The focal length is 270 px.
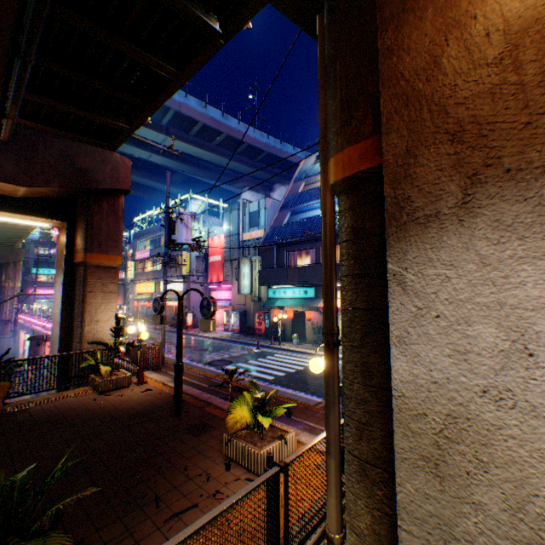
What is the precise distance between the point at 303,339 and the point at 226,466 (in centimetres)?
1688

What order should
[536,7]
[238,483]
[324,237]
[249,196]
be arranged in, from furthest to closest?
[249,196], [238,483], [324,237], [536,7]

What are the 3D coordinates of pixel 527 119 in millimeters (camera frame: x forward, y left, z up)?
(1903, -1781, 1068)

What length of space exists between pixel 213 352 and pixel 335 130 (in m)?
16.3

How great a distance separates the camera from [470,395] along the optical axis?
79.4 inches

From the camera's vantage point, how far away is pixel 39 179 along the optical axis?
9.31 metres

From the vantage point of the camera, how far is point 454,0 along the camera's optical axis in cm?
225

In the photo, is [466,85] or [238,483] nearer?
[466,85]

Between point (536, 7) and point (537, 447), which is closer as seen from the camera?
point (537, 447)

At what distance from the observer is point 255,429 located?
548 cm

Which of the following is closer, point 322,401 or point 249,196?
point 322,401

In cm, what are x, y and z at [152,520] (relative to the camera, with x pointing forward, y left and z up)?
(390, 171, -355)

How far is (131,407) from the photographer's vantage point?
7.90 meters

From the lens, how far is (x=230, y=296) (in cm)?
2845

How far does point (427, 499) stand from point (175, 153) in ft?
42.9

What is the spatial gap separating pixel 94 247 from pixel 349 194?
1110 centimetres

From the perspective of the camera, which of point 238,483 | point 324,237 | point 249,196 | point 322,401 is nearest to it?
point 324,237

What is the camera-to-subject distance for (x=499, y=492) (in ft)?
6.16

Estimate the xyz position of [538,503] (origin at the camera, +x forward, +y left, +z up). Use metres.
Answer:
(1.75, -1.71, -1.49)

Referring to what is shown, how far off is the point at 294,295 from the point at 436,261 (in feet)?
58.7

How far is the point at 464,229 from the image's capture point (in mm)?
2107

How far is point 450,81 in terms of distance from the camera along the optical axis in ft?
7.32

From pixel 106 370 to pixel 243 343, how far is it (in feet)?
40.0
